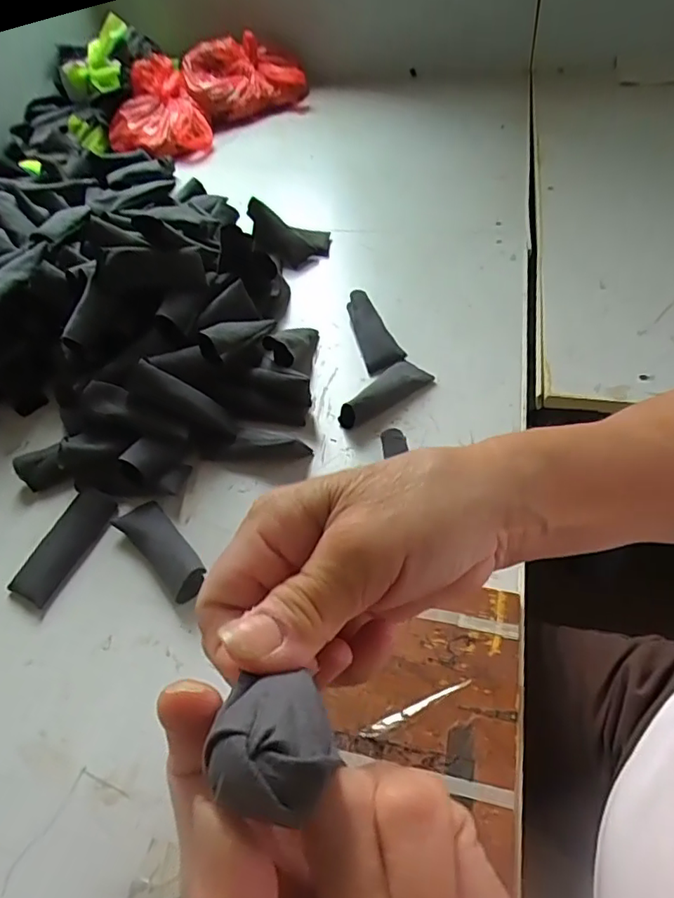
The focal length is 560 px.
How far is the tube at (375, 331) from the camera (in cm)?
61.1
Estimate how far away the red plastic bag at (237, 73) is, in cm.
98.4
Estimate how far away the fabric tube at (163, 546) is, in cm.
46.8
